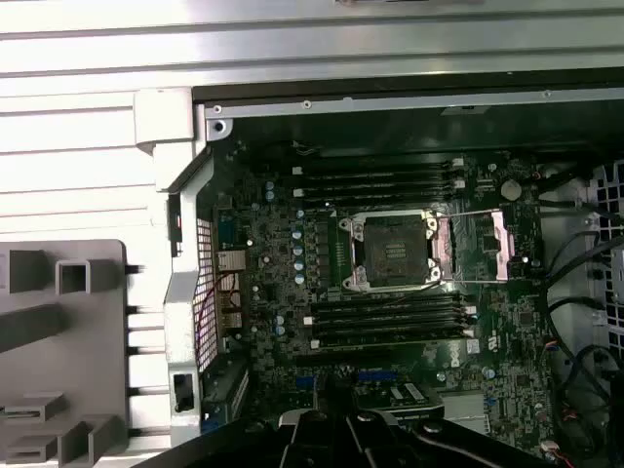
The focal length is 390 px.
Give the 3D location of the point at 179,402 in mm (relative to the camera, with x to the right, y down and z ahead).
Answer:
(-71, 89, 209)

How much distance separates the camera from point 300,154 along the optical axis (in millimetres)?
347

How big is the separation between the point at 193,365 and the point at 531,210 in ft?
1.09

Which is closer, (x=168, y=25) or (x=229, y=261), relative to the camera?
(x=229, y=261)

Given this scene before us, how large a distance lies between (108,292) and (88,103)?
18.9 centimetres

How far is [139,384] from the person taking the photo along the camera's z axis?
0.38 metres

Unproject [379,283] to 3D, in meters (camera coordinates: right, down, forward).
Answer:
(0.064, 0.041, 0.362)

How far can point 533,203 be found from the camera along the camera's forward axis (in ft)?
1.21

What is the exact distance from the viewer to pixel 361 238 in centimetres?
36.2

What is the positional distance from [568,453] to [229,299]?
0.34 m

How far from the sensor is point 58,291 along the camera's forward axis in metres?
0.33

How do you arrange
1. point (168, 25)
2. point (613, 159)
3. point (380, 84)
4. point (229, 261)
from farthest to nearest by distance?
1. point (168, 25)
2. point (613, 159)
3. point (229, 261)
4. point (380, 84)

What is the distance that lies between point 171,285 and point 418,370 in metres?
0.25

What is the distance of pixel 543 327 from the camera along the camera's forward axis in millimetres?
366

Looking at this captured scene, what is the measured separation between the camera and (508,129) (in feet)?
0.95

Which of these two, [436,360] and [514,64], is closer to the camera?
[436,360]

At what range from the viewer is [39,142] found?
379 millimetres

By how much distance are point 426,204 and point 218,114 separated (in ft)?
0.73

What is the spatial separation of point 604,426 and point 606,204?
0.683ft

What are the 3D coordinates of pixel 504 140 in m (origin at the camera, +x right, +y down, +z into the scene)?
(0.170, -0.086, 0.336)

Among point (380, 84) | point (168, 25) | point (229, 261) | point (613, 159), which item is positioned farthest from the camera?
point (168, 25)

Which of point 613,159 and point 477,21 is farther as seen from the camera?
point 477,21

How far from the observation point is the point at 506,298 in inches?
14.40
